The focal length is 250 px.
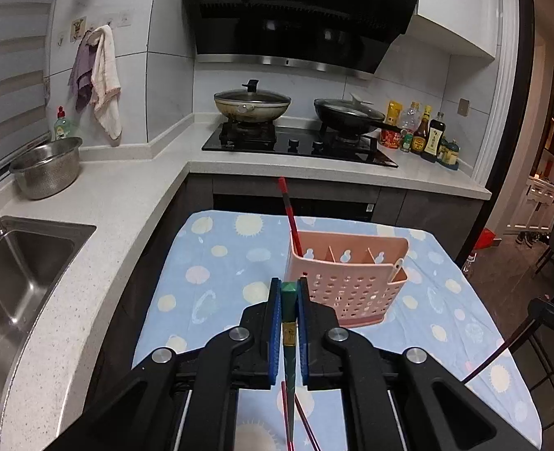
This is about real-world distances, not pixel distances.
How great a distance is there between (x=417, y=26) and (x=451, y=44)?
250mm

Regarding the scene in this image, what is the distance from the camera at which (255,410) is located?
25.8 cm

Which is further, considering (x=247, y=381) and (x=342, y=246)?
(x=342, y=246)

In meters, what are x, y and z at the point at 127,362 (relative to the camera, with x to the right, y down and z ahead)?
(-0.250, 0.227, 0.322)

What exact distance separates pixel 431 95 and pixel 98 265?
1.695 meters

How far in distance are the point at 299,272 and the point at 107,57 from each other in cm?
79.9

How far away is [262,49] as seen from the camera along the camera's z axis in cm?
96.9

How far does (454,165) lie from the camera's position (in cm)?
106.7

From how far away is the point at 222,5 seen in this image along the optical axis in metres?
0.692

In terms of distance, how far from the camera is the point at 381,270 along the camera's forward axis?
31.1 centimetres

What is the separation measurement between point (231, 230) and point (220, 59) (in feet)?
3.070

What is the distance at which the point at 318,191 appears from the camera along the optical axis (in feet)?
2.789

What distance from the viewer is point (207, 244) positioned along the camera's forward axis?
51.7 centimetres

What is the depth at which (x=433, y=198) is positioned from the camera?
0.893m

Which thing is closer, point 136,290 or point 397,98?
point 136,290

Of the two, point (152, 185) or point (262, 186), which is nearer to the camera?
point (152, 185)

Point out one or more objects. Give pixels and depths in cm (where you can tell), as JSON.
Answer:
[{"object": "lidded wok", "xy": [252, 104], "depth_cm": 83.9}, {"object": "black lidded pan", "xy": [348, 115], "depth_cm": 89.4}, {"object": "pink perforated utensil caddy", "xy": [346, 276], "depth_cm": 31.6}, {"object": "worktop", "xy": [214, 281], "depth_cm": 43.6}, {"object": "steel sink", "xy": [21, 264]}, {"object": "red chopstick", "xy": [290, 215], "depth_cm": 33.7}]

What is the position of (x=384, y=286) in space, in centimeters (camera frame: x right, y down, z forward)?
(15.3, 8.9, 33.4)
